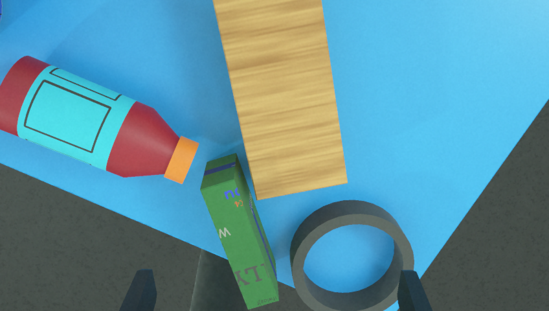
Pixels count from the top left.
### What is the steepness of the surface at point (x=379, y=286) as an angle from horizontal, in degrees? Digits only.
90

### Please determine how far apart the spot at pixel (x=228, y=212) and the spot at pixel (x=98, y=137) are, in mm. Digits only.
92

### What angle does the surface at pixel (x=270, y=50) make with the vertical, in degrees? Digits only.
90

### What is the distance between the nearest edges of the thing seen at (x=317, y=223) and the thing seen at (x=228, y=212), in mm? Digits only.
12

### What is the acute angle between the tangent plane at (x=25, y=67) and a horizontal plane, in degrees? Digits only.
62

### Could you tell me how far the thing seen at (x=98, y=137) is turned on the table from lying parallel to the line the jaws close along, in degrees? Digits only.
25

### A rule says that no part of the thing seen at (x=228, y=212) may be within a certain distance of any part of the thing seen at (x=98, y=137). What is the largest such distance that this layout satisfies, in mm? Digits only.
11

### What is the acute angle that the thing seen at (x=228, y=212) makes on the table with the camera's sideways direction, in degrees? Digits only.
73

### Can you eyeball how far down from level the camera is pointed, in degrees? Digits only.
70

